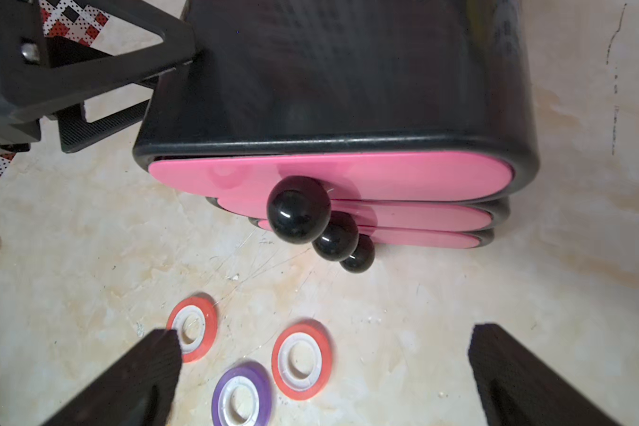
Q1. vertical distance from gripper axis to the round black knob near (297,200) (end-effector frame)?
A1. Up: 15 mm.

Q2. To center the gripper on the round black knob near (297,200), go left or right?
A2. Left.

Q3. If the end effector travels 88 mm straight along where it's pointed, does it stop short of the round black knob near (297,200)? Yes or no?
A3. No.

